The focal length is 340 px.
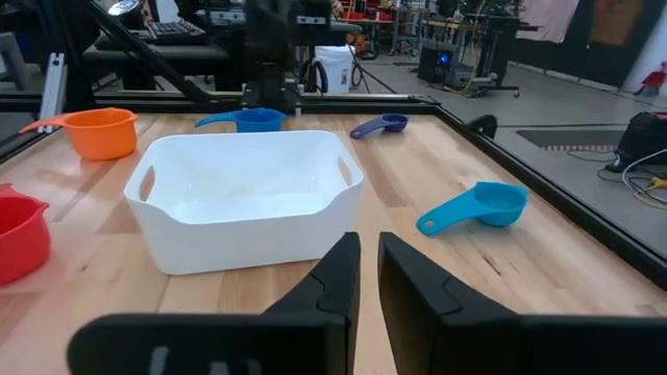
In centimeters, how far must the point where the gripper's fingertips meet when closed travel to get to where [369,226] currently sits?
26.8

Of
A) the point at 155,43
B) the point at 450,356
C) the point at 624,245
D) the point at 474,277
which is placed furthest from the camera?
the point at 155,43

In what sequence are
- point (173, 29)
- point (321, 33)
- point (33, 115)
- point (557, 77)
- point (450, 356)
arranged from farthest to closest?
point (557, 77) → point (173, 29) → point (33, 115) → point (321, 33) → point (450, 356)

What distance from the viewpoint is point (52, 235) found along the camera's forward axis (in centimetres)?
32.9

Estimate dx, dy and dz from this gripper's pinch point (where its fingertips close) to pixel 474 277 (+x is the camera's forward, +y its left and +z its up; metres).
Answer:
(0.204, -0.116, -0.062)

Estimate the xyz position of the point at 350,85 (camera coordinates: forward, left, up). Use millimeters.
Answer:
(3729, -139, 1158)

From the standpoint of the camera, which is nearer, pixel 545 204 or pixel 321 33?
pixel 545 204

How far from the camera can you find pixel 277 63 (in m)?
0.69

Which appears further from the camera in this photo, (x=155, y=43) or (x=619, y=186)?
(x=619, y=186)

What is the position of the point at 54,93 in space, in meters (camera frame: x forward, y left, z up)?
(0.577, 0.490, 0.169)

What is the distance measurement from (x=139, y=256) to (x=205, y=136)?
0.14 m

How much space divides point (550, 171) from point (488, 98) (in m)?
2.07

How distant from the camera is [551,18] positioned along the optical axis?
4.59 meters

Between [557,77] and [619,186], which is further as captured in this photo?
[557,77]

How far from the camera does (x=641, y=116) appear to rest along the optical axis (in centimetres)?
264.4

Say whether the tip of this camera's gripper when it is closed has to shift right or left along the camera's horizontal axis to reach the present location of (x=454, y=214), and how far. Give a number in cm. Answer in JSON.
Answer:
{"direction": "right", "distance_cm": 11.7}

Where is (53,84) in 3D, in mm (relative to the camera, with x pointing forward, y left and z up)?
(580, 494, 184)

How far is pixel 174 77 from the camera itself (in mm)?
645

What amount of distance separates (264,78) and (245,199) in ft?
1.24

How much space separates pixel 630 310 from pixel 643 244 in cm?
9.7

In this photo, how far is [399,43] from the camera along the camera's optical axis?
5172 millimetres

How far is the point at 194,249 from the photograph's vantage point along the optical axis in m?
0.28

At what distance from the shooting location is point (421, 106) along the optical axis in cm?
76.5

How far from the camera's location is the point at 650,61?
14.188 feet

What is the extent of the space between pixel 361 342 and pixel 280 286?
0.08 metres

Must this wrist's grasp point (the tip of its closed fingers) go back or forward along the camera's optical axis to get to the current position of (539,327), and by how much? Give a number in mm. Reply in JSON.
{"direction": "back", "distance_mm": 74}

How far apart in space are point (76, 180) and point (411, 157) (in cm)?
47.1
